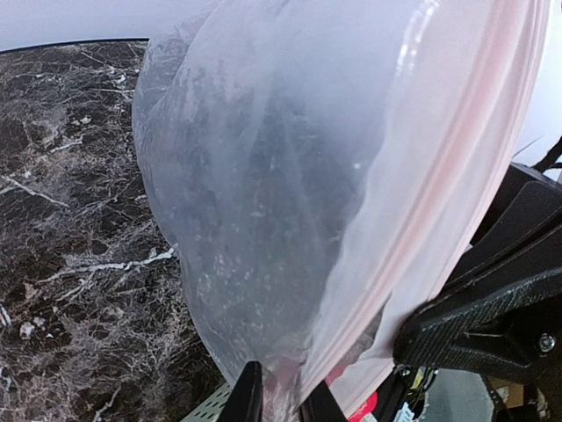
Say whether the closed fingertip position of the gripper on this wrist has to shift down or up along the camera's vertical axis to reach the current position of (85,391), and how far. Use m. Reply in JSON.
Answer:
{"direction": "down", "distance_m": 0.102}

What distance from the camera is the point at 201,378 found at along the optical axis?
0.266 metres

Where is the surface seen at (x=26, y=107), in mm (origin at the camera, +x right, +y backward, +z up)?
(-305, -269, 129)

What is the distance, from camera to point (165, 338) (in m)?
0.266

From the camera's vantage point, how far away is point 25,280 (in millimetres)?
205

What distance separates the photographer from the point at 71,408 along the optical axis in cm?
17.9

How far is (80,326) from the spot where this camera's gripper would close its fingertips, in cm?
22.5

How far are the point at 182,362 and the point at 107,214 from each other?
0.173 m

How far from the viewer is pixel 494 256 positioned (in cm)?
6.4

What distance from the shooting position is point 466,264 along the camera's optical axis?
0.216ft

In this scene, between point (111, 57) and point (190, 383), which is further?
point (111, 57)

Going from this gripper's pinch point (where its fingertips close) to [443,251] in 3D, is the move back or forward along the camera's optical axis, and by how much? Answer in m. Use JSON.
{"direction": "back", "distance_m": 0.035}

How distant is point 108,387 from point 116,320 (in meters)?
0.065

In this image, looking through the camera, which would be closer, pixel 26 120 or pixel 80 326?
pixel 80 326

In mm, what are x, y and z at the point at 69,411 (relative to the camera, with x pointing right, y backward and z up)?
(-174, -176, -170)

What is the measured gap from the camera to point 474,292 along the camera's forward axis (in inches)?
2.34

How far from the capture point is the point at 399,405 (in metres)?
0.398

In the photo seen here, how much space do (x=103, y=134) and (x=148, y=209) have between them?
11.9cm

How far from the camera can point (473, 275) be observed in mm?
63

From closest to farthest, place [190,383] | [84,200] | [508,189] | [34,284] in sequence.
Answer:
[508,189] → [34,284] → [190,383] → [84,200]

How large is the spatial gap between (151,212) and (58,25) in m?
0.355

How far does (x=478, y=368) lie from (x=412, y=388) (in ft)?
1.620

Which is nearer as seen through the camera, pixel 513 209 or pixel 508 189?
pixel 513 209

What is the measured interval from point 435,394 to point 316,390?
602 millimetres

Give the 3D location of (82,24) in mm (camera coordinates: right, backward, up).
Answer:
(-314, -357, 308)

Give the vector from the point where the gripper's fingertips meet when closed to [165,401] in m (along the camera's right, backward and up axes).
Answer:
(-0.104, -0.141, -0.124)

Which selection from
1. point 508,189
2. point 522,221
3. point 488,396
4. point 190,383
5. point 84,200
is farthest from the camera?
point 488,396
